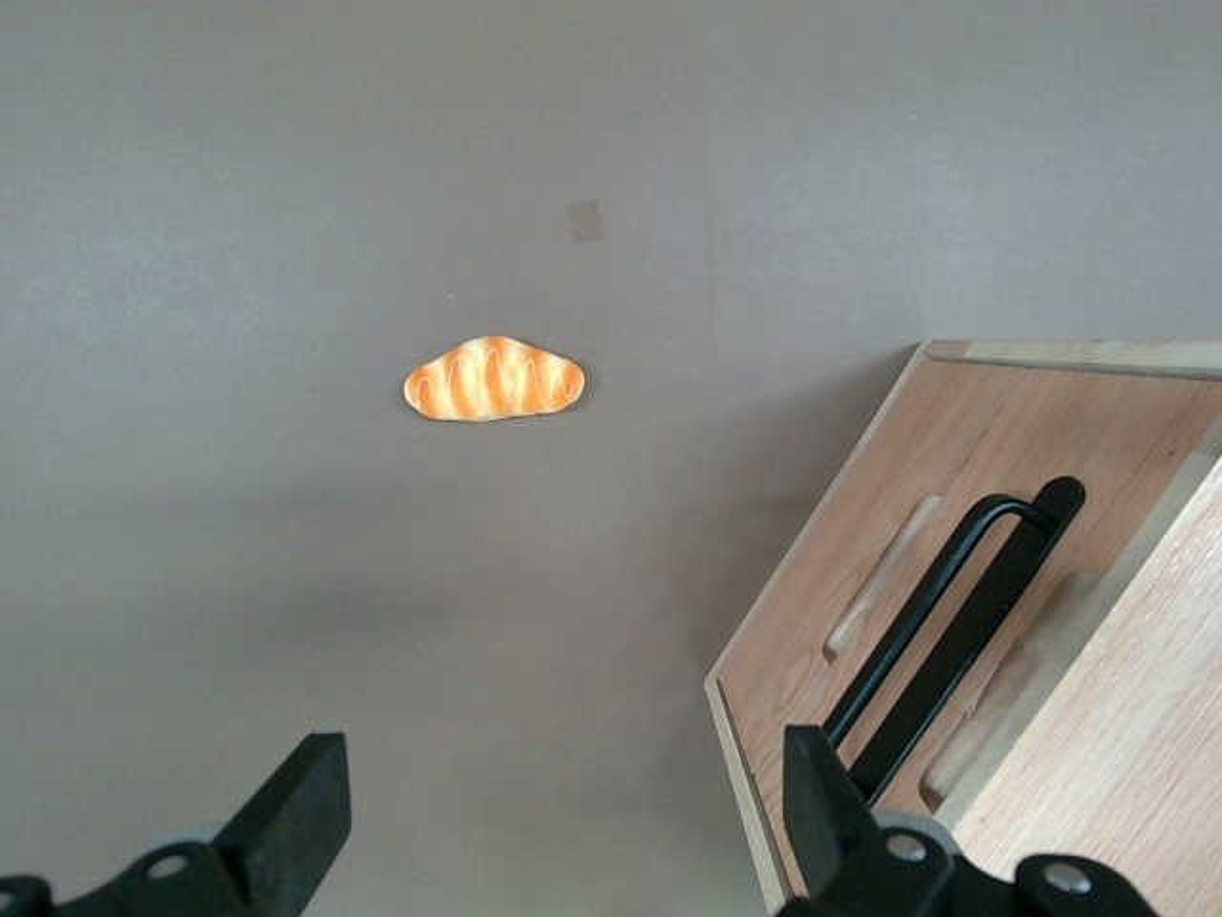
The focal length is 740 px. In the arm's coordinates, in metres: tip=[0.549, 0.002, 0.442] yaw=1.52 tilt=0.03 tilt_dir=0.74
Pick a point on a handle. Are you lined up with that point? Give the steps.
Handle: pixel (1058, 501)
Where the gripper would land: (587, 435)
Error right in the image ~ 0.221 m
Error up in the image ~ 0.002 m
Image right, in the arm's axes = (cos(yaw), sin(yaw)) = (cos(1.52), sin(1.52)) = (0.051, 0.999)
Image up, in the arm's axes = (-sin(yaw), cos(yaw)) = (-0.999, 0.051)
Move = error right * image right + error up * image up = 0.221 * (0.051, 0.999) + 0.002 * (-0.999, 0.051) = (0.009, 0.221) m
Target = tip + move = (0.549, 0.002) + (0.009, 0.221) = (0.558, 0.223) m
Length of the move = sqrt(0.009**2 + 0.221**2) = 0.221 m
Lined up (within 0.02 m)? 0.221 >= 0.02, so no
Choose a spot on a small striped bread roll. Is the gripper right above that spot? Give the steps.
Small striped bread roll: pixel (493, 377)
Where the gripper would land: (587, 435)
Error right in the image ~ -0.068 m
Error up in the image ~ 0.049 m
Image right, in the arm's axes = (cos(yaw), sin(yaw)) = (cos(1.52), sin(1.52)) = (0.051, 0.999)
Image up, in the arm's axes = (-sin(yaw), cos(yaw)) = (-0.999, 0.051)
Move = error right * image right + error up * image up = -0.068 * (0.051, 0.999) + 0.049 * (-0.999, 0.051) = (-0.052, -0.065) m
Target = tip + move = (0.549, 0.002) + (-0.052, -0.065) = (0.497, -0.063) m
Length of the move = sqrt((-0.052)**2 + (-0.065)**2) = 0.083 m
Lined up (within 0.02 m)? 0.083 >= 0.02, so no
